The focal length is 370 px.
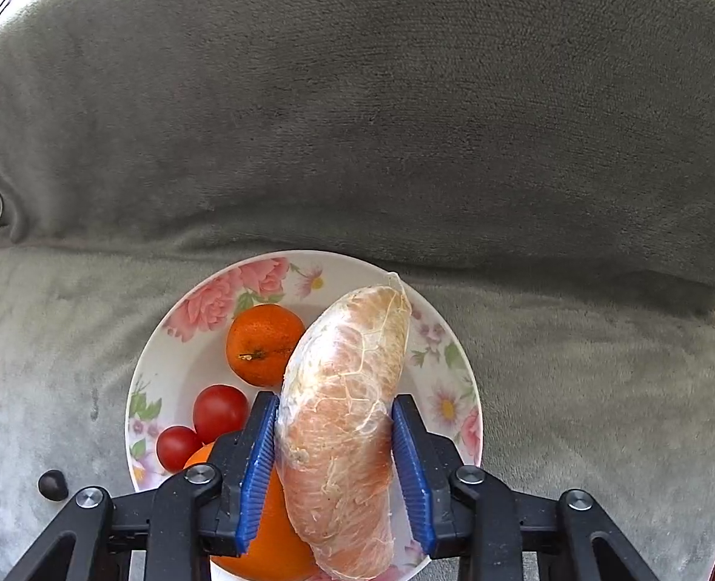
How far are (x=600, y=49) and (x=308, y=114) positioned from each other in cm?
11.2

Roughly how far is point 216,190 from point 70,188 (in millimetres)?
137

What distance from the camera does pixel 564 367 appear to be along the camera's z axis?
17.9 cm

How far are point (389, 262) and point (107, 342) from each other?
19.9cm

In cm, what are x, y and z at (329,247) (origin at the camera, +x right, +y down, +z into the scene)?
(-1.6, -2.6, 22.1)

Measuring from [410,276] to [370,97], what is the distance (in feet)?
0.363

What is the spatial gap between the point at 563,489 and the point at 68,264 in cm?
38.8

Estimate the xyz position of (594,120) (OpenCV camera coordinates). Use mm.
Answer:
(87, -62, 105)

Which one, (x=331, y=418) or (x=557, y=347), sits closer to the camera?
(x=331, y=418)

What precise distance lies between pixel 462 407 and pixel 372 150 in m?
0.117

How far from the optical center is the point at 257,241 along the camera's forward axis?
23.5cm

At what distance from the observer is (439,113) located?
0.411 ft

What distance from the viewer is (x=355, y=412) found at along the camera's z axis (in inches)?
3.83

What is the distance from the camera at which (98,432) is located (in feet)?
0.638

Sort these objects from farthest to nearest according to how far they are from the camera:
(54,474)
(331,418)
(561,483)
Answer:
(54,474) > (561,483) > (331,418)

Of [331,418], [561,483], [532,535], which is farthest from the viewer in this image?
[561,483]

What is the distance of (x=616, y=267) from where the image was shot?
0.174m

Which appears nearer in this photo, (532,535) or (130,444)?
(532,535)

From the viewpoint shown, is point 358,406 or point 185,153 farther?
point 185,153

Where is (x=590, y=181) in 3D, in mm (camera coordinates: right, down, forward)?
(99, -47, 131)

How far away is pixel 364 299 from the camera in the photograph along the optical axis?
11.6 cm

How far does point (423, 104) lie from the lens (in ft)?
0.405

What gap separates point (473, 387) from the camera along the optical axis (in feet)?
0.504
